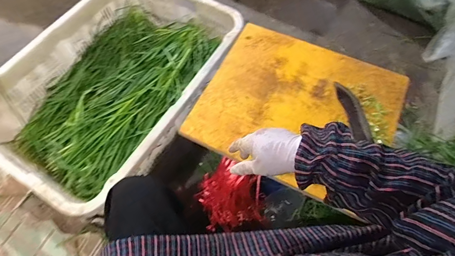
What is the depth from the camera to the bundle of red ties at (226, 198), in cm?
66.7
